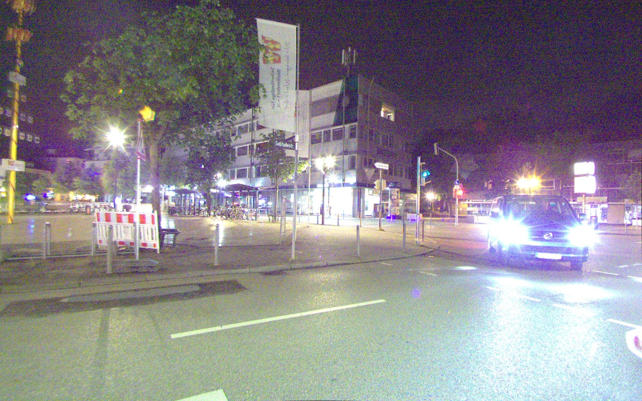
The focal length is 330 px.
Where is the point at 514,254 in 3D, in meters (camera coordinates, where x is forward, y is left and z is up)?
(8.69, -5.04, -1.31)

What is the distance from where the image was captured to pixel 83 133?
28.1 feet

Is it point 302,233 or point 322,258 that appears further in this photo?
point 302,233

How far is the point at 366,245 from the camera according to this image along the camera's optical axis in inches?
459

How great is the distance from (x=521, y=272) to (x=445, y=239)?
24.4 ft

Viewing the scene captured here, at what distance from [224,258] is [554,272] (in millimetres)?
7740

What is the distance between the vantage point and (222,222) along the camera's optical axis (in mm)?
19404

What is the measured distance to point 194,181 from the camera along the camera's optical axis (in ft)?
99.2

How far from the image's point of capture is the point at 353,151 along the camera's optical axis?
38.5m

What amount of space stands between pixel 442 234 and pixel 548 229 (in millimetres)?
9418

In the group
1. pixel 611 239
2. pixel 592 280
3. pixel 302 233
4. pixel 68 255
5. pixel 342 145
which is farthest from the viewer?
pixel 342 145

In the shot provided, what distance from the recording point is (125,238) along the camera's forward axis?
29.4 ft

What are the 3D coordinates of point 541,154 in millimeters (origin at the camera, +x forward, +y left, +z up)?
(41225, -27300, 5860)

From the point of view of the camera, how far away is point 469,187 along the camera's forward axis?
47165 millimetres

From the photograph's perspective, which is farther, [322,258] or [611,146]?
[611,146]

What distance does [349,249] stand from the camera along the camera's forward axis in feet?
34.4

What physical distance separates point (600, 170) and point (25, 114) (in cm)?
5850

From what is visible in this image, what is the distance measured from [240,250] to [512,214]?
7.61 meters

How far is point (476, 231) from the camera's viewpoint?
19727mm

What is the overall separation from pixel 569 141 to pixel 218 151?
137 ft

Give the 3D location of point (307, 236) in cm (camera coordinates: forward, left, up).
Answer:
(1366, 68, -132)

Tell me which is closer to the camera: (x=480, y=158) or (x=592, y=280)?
(x=592, y=280)

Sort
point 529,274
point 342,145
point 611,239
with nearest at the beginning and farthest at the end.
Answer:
point 529,274
point 611,239
point 342,145
